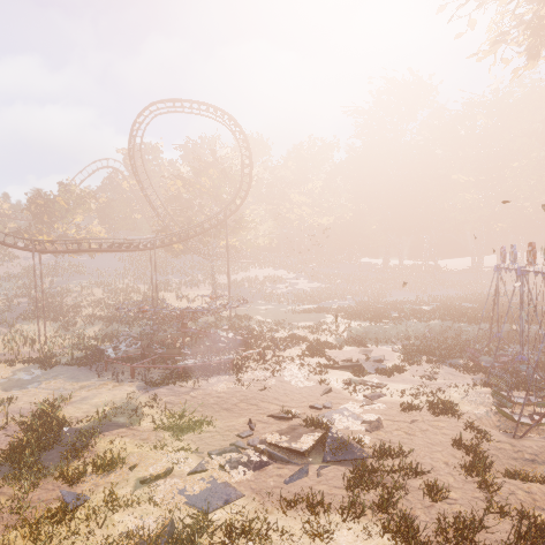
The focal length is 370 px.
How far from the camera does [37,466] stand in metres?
11.3

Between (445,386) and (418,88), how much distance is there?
233 ft

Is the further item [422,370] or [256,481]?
[422,370]

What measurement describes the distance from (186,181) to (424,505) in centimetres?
4081

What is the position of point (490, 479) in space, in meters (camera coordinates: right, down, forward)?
(6.42, 6.20, 11.45)

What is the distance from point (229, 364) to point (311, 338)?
11.4 m

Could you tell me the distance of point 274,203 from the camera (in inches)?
3062

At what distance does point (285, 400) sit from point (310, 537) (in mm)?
9541

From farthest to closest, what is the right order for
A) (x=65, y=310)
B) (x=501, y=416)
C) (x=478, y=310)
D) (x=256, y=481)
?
(x=65, y=310)
(x=478, y=310)
(x=501, y=416)
(x=256, y=481)

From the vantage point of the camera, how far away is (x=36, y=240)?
98.4 ft

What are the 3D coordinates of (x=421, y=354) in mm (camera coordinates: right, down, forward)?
(10330, 5816, 26915)

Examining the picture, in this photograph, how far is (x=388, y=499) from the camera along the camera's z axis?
10.5 meters

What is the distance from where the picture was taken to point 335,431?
1400cm

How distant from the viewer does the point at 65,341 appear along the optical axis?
3332 centimetres

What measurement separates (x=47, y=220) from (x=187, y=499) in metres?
49.2

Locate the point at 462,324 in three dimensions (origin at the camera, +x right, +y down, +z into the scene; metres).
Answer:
(15.00, 4.20, 30.89)

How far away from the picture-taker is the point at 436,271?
7325 cm

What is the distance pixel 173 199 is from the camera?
50.0m

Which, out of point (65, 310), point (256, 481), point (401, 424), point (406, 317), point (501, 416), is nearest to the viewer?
point (256, 481)

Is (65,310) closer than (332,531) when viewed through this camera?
No

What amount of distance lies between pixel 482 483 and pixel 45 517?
1250cm

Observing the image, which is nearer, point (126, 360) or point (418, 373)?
point (418, 373)

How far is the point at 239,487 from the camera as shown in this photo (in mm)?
11173
